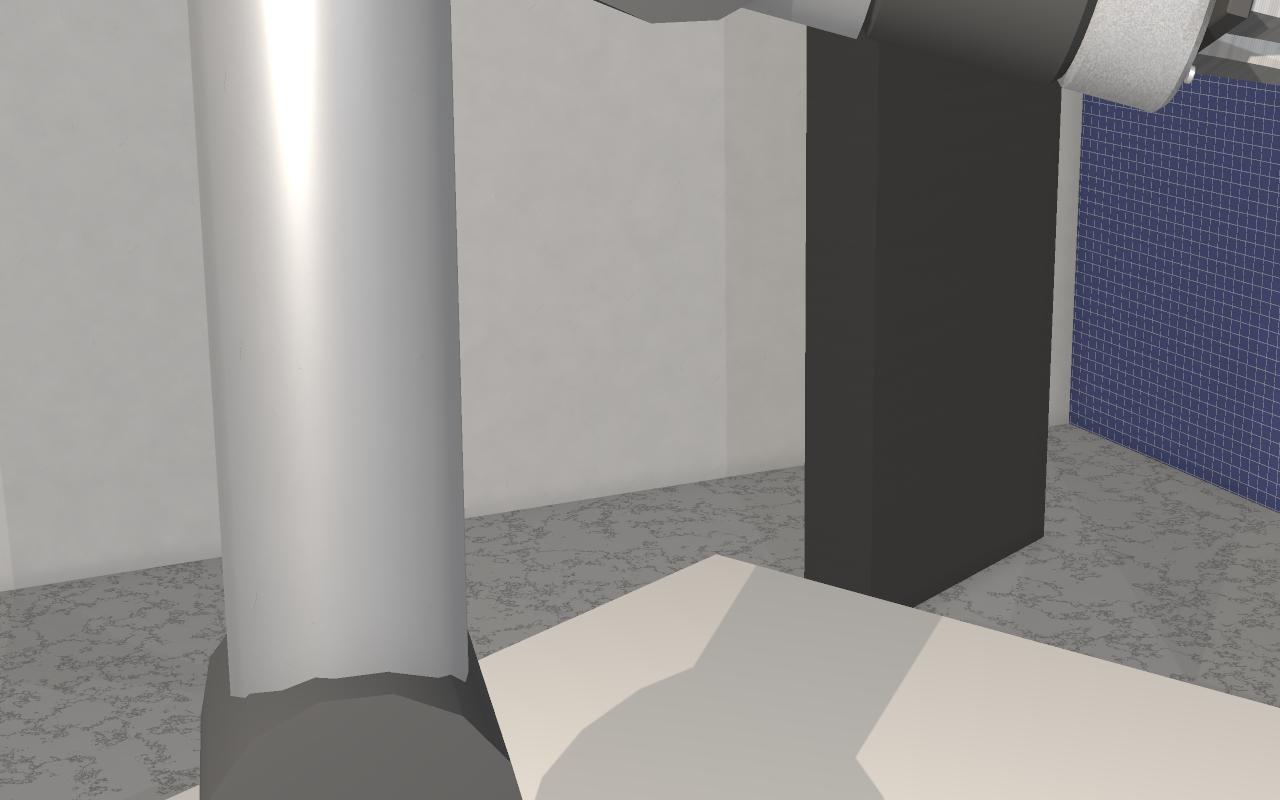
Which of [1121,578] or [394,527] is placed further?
[1121,578]

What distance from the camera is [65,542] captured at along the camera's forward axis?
141.97 inches

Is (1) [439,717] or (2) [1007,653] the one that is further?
(2) [1007,653]

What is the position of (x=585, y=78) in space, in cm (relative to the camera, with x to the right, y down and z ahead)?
(-10.5, -62.1, 379.4)

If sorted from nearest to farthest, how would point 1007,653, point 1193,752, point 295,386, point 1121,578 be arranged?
point 295,386, point 1193,752, point 1007,653, point 1121,578

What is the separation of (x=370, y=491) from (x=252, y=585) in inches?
1.63

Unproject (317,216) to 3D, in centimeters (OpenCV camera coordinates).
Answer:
(-7.5, -4.3, 45.9)

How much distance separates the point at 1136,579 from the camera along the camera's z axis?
139.07 inches

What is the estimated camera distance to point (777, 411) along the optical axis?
4.153 m

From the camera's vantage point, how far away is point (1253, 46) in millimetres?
562

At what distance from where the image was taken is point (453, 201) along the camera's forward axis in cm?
48.8

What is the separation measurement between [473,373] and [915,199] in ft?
3.434

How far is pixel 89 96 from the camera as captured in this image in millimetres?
3430

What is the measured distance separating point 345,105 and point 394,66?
15 mm

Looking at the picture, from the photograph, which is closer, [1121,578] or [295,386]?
[295,386]

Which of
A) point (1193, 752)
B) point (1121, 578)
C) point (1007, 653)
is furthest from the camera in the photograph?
point (1121, 578)

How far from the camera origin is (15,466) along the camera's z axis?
353.5cm

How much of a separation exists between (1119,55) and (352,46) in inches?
8.29

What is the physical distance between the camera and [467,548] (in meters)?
3.753

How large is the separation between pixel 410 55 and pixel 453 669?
0.523 feet

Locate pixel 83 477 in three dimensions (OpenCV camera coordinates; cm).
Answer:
(-101.7, 14.2, 359.0)

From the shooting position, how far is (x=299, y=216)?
460 millimetres

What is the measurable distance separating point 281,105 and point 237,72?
13 millimetres
